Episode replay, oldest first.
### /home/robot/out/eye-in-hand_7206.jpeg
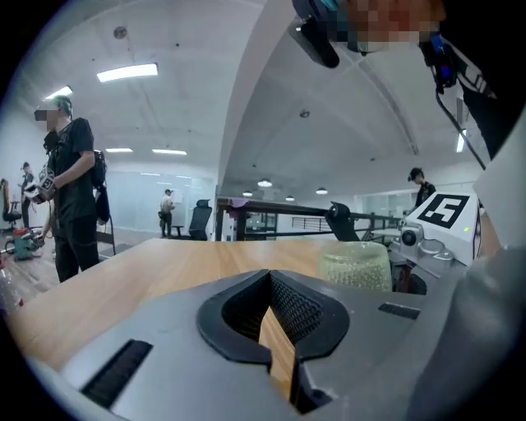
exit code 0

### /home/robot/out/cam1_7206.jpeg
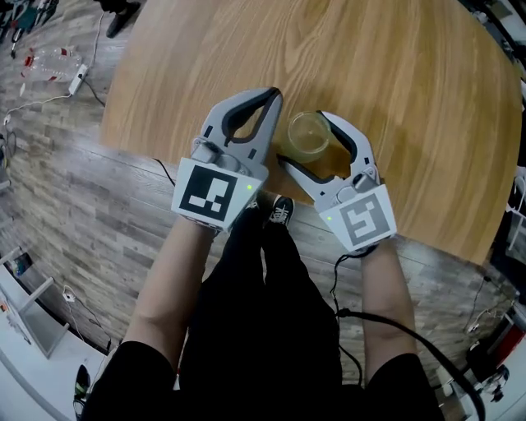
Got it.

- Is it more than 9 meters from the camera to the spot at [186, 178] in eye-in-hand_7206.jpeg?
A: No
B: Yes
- A
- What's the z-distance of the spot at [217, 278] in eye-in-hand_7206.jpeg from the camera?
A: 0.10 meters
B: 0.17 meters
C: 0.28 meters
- C
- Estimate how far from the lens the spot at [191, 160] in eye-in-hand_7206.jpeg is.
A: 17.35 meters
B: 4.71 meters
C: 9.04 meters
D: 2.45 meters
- B
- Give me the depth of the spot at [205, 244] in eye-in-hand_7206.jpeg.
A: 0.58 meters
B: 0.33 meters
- A
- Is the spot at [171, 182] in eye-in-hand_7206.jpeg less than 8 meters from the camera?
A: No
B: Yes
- B
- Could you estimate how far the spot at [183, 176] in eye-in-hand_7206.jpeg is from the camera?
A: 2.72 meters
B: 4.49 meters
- B
